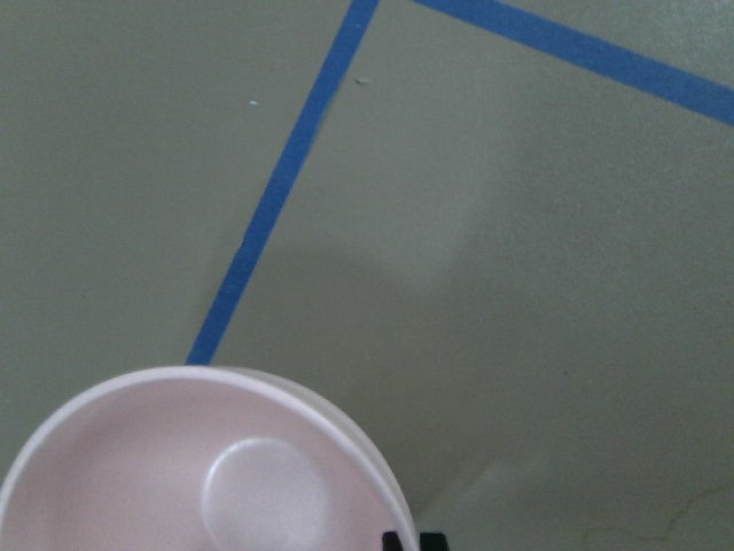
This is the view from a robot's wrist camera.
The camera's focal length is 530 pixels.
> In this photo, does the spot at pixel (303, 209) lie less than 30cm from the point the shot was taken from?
yes
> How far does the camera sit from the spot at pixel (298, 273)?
20.7cm
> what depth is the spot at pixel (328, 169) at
20.3cm
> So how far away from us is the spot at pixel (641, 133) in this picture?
17.6cm
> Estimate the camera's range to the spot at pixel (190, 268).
22.0cm
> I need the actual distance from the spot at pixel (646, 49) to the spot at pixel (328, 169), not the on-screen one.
11.7cm
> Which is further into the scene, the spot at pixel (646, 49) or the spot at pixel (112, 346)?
the spot at pixel (112, 346)
